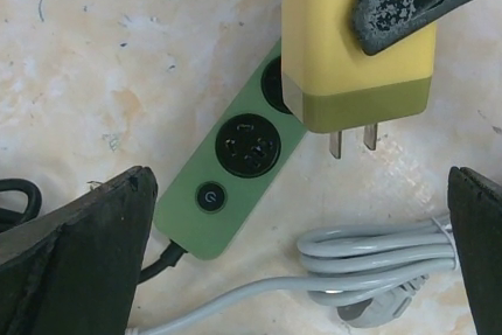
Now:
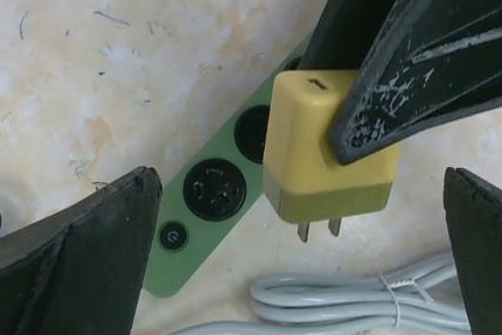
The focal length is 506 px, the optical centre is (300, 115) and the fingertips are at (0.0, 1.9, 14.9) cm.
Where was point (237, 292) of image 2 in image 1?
[284, 249]
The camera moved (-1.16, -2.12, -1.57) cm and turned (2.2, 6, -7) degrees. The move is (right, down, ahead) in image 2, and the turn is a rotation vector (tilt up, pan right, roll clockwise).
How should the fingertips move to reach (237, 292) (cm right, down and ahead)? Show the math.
Same point in image 1: (284, 249)
Lens distortion: small
Without the rotation = (284, 249) rotated by (-2.2, -6, 7) degrees = (212, 265)
Disparity in y = 265 − 292 = -27 px
Pixels from centre = 265 − 115 = 150 px
Depth = (focal length × move down − pixels from centre × move ahead) / disparity = (506 × (-2.12) − 150 × (-1.57)) / (-27) = (-1072.72 − (-235.5)) / (-27) = -837.22 / (-27) = 31.0 cm
Right of the camera = (x − centre x) × depth / focal length = (237 − 300) × 31.0 / 506 = -3.9 cm
Down from the camera = (y − centre y) × depth / focal length = (292 − 115) × 31.0 / 506 = 10.8 cm
From the fingertips = (right, down, depth) − fingertips = (-3.9, 10.8, 31.0) − (0.0, 1.9, 14.9) = (-3.9, 8.9, 16.1) cm
If I closed now, would that point be between the fingertips? no
